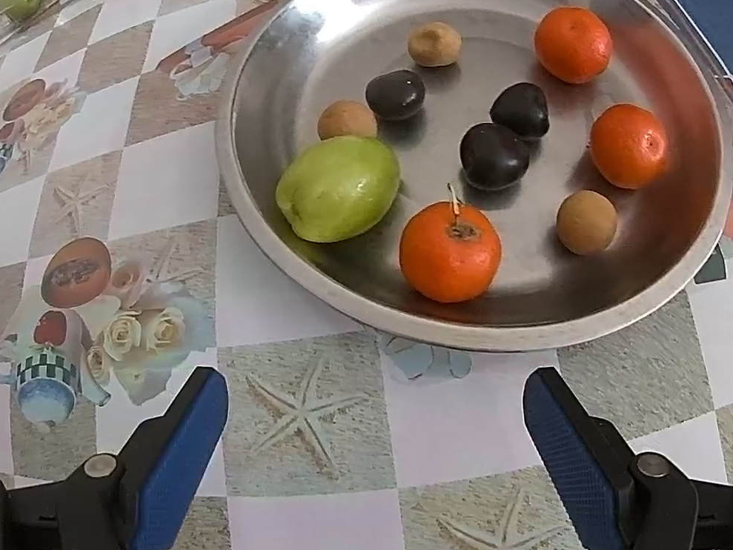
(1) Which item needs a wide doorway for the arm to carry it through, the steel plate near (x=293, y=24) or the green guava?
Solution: The steel plate.
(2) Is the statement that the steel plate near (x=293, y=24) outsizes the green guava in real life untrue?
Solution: No.
